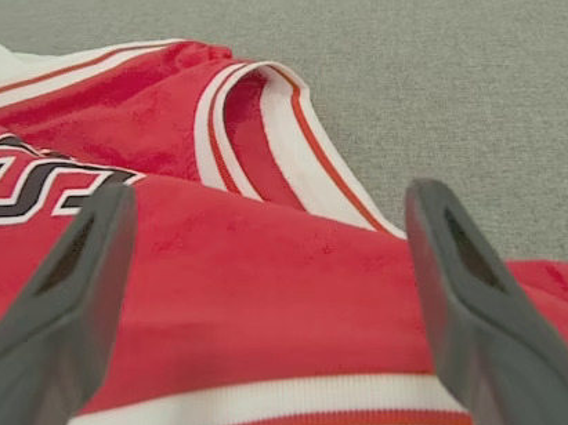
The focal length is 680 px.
Quick one: depth of the point at 133,83? Tell me briefly. -> 287 mm or so.
Could you estimate how much farther the point at 156,297 is from the camera than the point at 394,393? Tell me briefly. -> 37 mm farther.
Please determine how far apart the point at 469,113 and the point at 394,393 are. Answer in a sentence. -> It comes to 161 mm.
Which is farther out, the point at 278,418 or the point at 18,381? Answer in a sentence. -> The point at 278,418 is further away.
Using depth, how far is the point at 156,297 from the point at 18,381? Tell me briefly. -> Straight line: 102 mm.
Camera distance of the point at 469,113? Tell me briefly. -> Estimated at 271 mm.
I want to know how far the point at 496,341 is from the camera. Answer in a sentence. -> I'd say 81 mm.
Based on this photo, what's the distance between the point at 496,341 and the point at 133,83? Tell me briefly. -> Looks like 236 mm.
